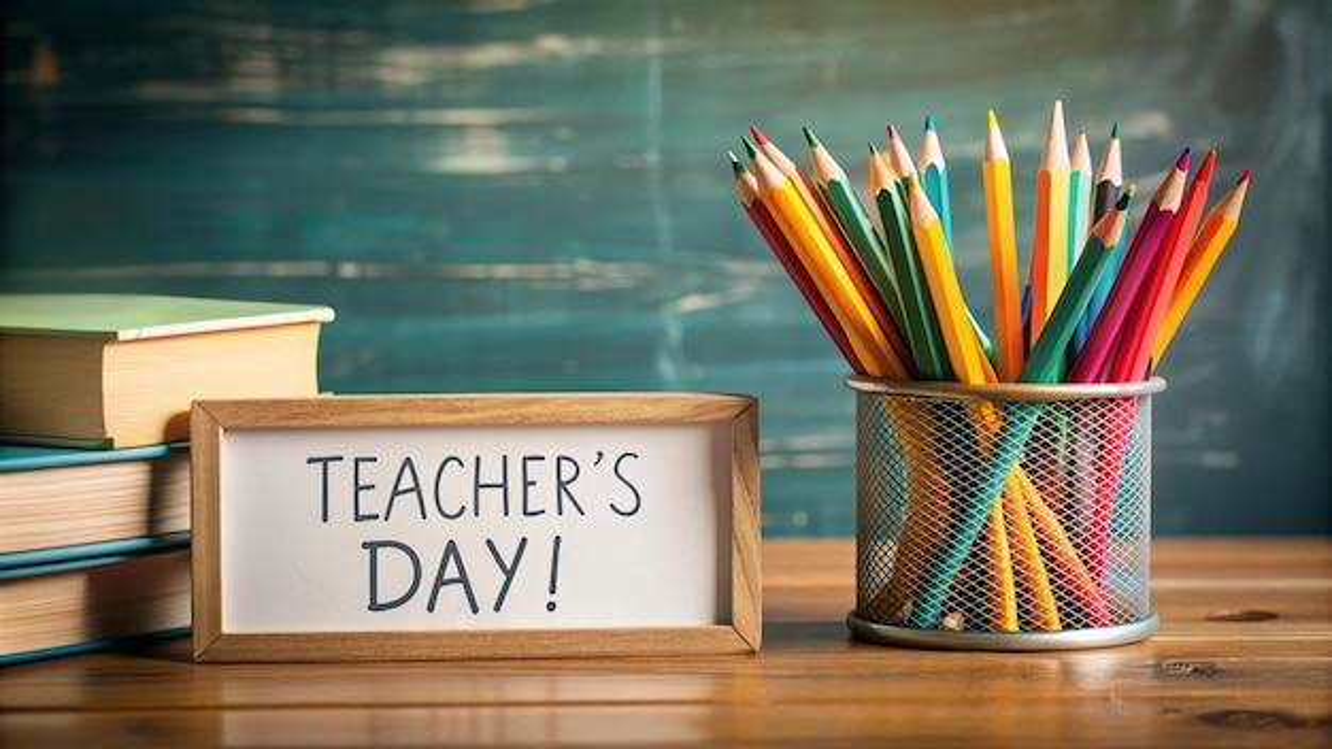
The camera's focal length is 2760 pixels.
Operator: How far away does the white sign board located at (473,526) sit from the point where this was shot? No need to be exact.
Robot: I'd estimate 33 in.
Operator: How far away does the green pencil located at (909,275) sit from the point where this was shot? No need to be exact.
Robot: I'd estimate 32 in.
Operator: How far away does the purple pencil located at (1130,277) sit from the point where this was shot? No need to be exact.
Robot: I'd estimate 32 in.
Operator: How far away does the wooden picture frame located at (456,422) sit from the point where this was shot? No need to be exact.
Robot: I'd estimate 33 in.
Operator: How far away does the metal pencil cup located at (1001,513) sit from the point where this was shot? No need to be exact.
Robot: I'd estimate 33 in.
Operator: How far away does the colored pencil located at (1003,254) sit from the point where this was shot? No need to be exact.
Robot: I'd estimate 33 in.
